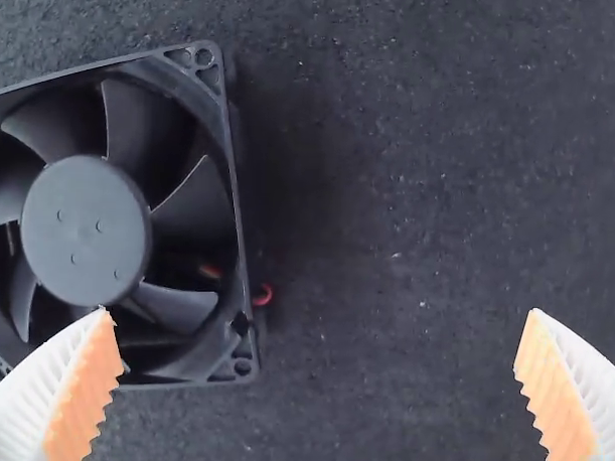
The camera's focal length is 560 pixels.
1. Depth-wise, how much farther is the surface at (428, 446) than the surface at (545, 393)?
Around 7.9 centimetres deeper.
2. depth of the surface at (46, 97)
13.8 centimetres.
3. What is the distance between the camera and the surface at (199, 391)?
Approximately 18.5 centimetres.
4. For the surface at (32, 306) and the surface at (305, 305), whose distance to the camera is larger?
Probably the surface at (305, 305).
5. Estimate the distance from the camera to the surface at (243, 373).
Close to 14.8 centimetres.
